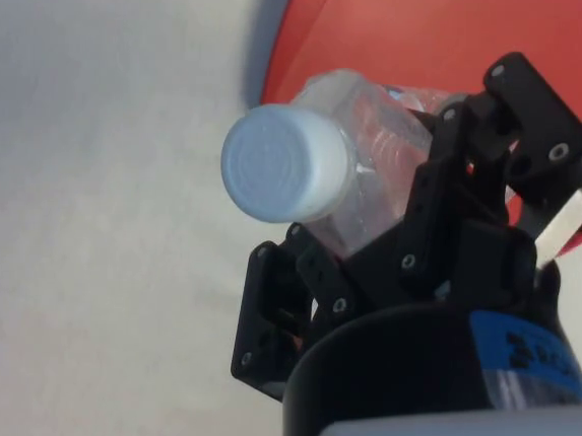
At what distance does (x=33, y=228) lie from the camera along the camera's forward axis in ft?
1.358

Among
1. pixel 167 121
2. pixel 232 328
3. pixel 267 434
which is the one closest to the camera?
pixel 167 121

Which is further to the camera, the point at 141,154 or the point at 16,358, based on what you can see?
the point at 16,358

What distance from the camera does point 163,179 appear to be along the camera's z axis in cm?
42.7

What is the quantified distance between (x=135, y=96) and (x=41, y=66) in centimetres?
5.6

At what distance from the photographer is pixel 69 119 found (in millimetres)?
386

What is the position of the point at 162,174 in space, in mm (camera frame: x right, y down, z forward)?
(-88, -29, 425)

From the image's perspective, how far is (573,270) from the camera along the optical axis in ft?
2.048

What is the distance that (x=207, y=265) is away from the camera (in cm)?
47.4

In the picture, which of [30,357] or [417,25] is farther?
[30,357]

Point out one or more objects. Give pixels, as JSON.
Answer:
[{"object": "cap", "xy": [283, 162]}]

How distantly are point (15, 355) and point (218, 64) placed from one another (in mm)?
259

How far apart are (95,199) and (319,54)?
0.178 meters

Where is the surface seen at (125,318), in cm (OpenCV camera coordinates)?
(-12.6, 7.7, 47.4)

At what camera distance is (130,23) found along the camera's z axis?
37.0cm

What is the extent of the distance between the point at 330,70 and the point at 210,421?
33.2 cm

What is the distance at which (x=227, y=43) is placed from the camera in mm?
394

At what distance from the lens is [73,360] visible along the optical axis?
0.477 meters
